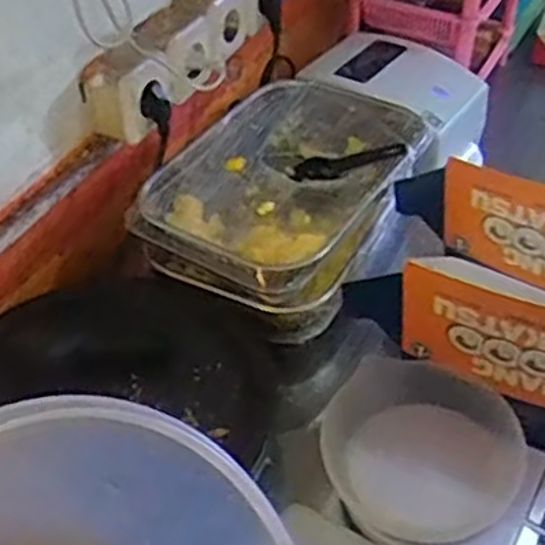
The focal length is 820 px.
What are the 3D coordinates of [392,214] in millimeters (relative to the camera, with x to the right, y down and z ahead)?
(125, -61, 849)

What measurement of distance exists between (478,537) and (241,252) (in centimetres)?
31.5

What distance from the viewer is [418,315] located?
0.680 metres

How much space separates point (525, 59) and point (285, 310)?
2.765ft

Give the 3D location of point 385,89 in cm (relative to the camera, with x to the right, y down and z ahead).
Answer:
(14.9, -24.0, 105.7)

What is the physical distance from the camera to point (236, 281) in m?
0.770

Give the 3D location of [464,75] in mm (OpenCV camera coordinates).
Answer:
(257, -262, 1072)

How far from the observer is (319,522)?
25.73 inches

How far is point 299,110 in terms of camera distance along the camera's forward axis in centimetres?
93.7

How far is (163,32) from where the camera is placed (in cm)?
82.1

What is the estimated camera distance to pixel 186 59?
85.4 cm

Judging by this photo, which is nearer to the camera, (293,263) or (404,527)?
(404,527)

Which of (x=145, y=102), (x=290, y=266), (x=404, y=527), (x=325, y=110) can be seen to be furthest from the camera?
(x=325, y=110)

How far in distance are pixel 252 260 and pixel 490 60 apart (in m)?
0.848

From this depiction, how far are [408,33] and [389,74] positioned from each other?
0.495ft

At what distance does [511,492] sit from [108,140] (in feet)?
1.669

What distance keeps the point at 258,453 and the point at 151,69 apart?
0.381m

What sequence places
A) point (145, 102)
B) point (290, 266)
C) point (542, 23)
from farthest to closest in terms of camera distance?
point (542, 23) > point (145, 102) > point (290, 266)

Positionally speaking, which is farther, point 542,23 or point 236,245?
point 542,23

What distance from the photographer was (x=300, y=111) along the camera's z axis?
0.937 meters

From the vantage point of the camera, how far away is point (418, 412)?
696 millimetres

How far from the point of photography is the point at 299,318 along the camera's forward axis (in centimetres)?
79.0

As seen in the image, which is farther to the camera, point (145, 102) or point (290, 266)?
point (145, 102)
